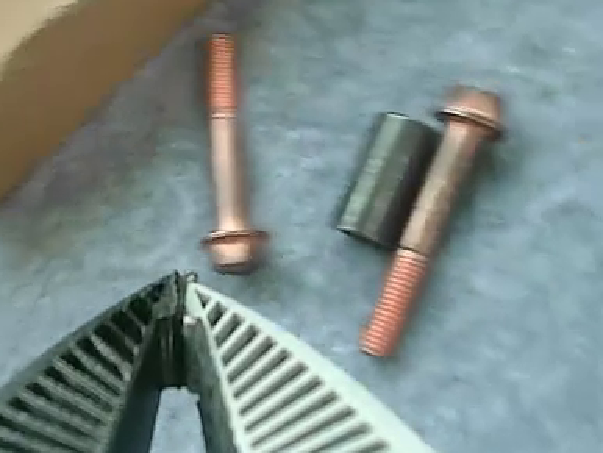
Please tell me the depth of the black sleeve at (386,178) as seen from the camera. About 0.186 m.
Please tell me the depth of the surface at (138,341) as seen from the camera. About 0.112 m.
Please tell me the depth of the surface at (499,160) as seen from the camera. About 0.193 m.
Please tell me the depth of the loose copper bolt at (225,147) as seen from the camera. About 0.202 m.
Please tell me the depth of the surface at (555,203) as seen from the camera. About 0.188 m.
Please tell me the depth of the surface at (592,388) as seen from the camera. About 0.181 m.
